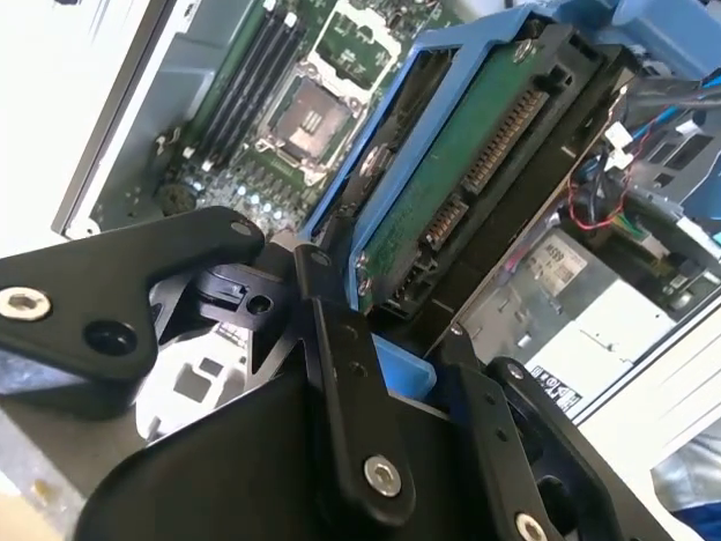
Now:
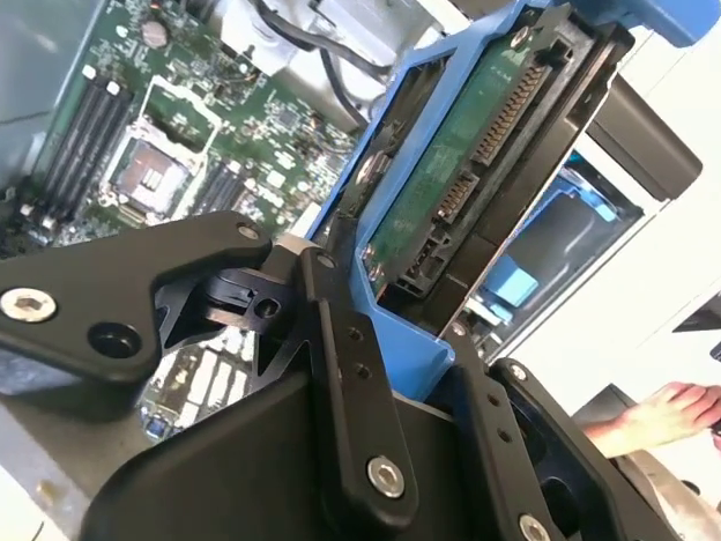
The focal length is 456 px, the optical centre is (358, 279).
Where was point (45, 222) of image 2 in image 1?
[204, 165]
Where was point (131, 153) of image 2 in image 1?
[294, 93]
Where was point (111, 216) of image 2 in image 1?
[265, 162]
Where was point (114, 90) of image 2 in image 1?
[291, 22]
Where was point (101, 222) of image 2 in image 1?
[255, 168]
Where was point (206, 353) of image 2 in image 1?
hidden
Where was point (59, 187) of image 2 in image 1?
[219, 131]
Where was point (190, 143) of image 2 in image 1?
[357, 82]
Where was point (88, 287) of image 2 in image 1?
on the gripper
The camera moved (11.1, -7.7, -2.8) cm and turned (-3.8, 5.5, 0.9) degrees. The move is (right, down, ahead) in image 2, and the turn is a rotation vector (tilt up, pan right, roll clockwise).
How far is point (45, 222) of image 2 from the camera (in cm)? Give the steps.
In image 1: (204, 165)
Lens distortion: small
Corrected for the turn = (204, 165) rotated by (3.8, -5.5, -0.9) degrees = (148, 130)
Disparity in x = 148 - 45 = 103 px
Pixels from centre = 148 - 358 = -210 px
Depth = (focal length * move right - pixels from centre * move ahead) / disparity = (456 * 11.1 - (-210) * (-2.8)) / 103 = (5061.6 - 588) / 103 = 4473.6 / 103 = 43.4 cm
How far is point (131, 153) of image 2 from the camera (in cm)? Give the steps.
In image 1: (294, 93)
Lens distortion: small
Corrected for the turn = (294, 93) rotated by (3.8, -5.5, -0.9) degrees = (243, 54)
Disparity in x = 243 - 131 = 112 px
Pixels from centre = 243 - 358 = -115 px
Depth = (focal length * move right - pixels from centre * move ahead) / disparity = (456 * 11.1 - (-115) * (-2.8)) / 112 = (5061.6 - 322) / 112 = 4739.6 / 112 = 42.3 cm
